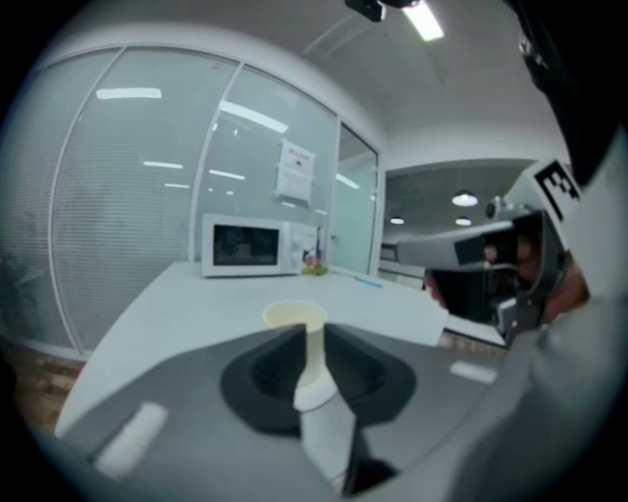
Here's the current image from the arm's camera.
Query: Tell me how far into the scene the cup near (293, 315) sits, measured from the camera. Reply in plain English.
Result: Along the camera's viewing axis, the cup near (293, 315) is 0.6 feet out.
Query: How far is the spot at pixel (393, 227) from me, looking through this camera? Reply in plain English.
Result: Relative to the camera, the spot at pixel (393, 227) sits at a depth of 19.7 feet.
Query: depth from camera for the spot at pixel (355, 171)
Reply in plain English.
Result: The z-distance from the camera to the spot at pixel (355, 171) is 5.8 feet.
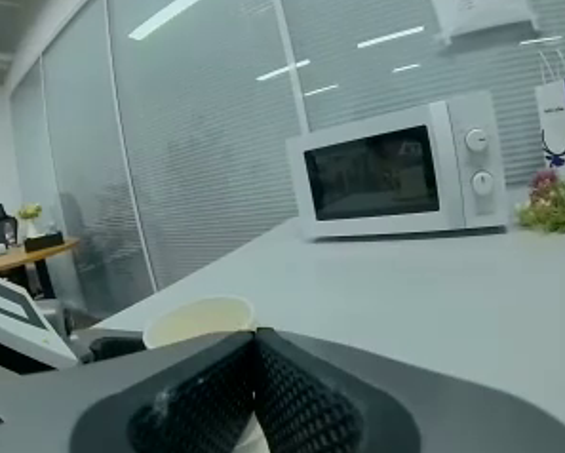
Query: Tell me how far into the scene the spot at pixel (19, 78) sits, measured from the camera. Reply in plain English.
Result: Along the camera's viewing axis, the spot at pixel (19, 78) is 6.4 feet out.
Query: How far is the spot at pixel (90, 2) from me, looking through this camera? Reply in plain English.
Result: Relative to the camera, the spot at pixel (90, 2) sits at a depth of 4.3 feet.
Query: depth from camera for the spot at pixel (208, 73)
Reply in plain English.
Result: The z-distance from the camera to the spot at pixel (208, 73) is 3.6 feet.
